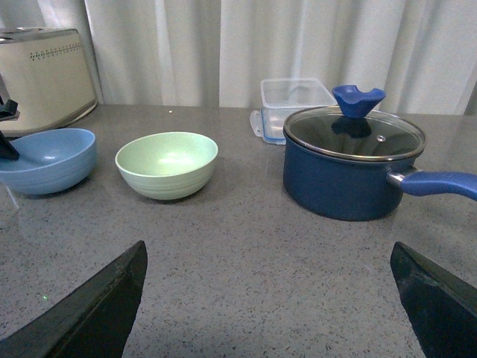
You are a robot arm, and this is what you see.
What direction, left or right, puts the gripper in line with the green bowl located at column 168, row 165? Relative to my fingers, the green bowl located at column 168, row 165 is on my left.
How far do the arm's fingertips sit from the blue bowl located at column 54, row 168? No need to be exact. The blue bowl located at column 54, row 168 is located 35 cm from the end effector's fingertips.
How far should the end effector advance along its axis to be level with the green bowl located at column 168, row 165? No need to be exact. The approach-axis offset between the TCP and the green bowl located at column 168, row 165 is 32 cm.
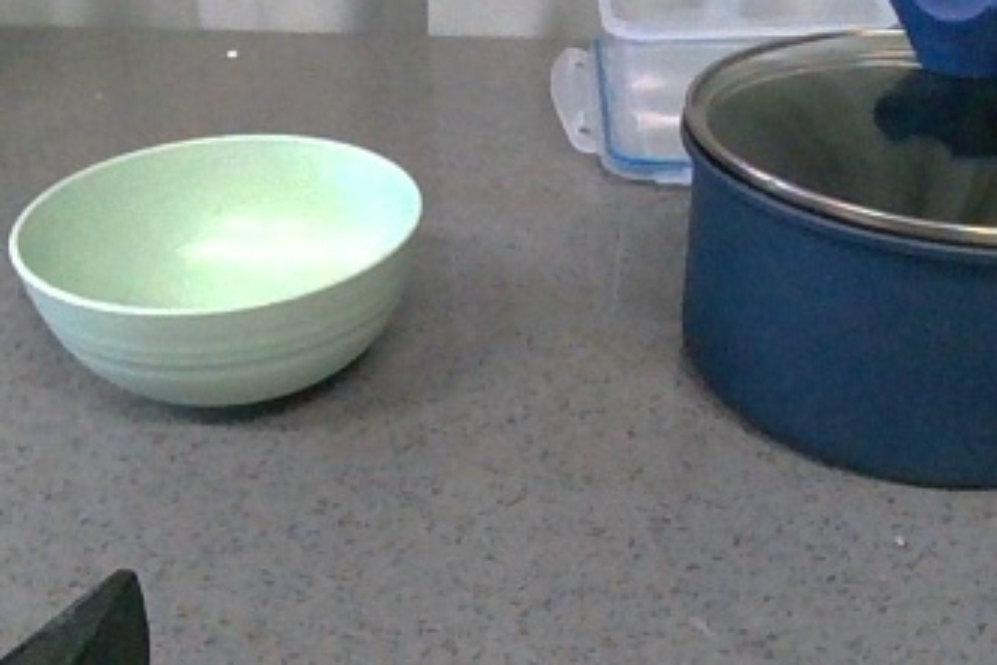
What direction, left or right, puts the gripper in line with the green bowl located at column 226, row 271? Relative to my fingers, the green bowl located at column 226, row 271 is on my left.
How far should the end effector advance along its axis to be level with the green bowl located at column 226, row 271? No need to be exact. The approach-axis offset between the TCP and the green bowl located at column 226, row 271 is 32 cm.
